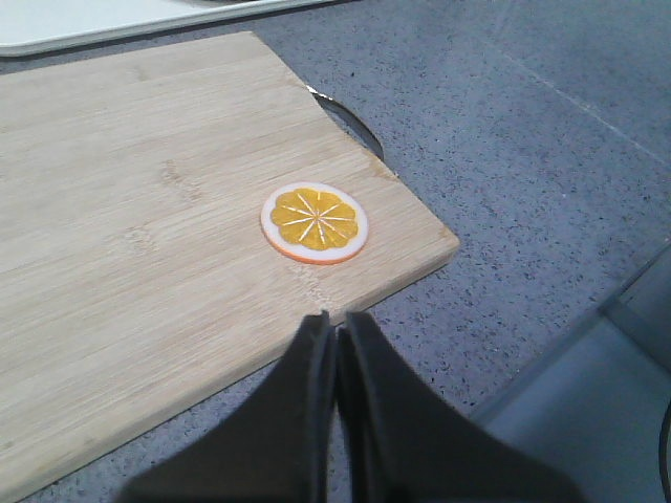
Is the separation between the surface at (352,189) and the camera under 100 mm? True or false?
false

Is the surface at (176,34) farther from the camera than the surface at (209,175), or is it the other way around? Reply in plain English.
The surface at (176,34), it's more distant.

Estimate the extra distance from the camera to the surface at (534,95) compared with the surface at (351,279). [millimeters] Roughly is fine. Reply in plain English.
About 172 mm further away.

